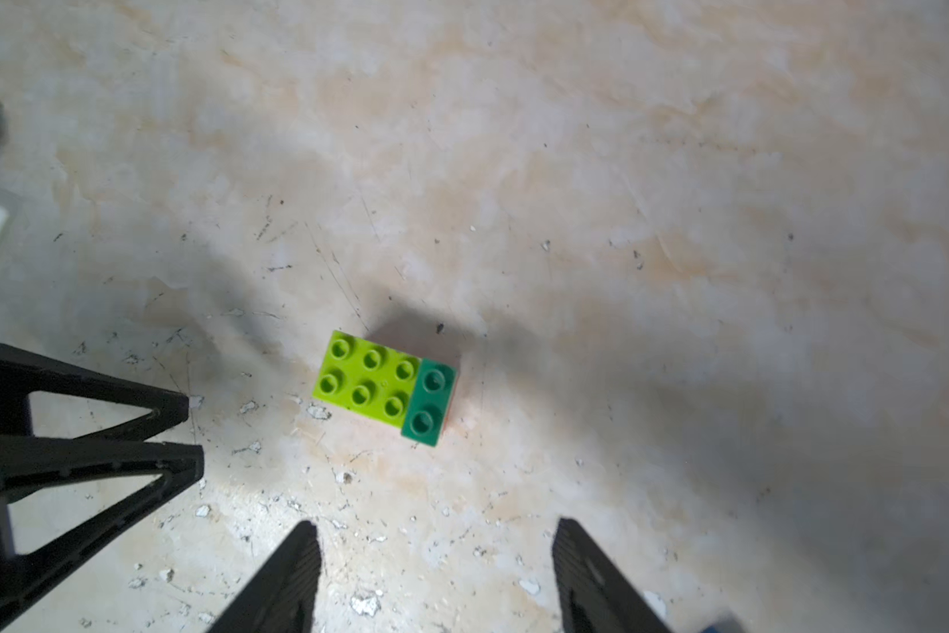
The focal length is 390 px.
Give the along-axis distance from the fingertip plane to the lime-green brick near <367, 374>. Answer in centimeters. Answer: Approx. 8.4 centimeters.
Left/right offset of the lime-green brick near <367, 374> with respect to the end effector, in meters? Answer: 0.027 meters left, more or less.
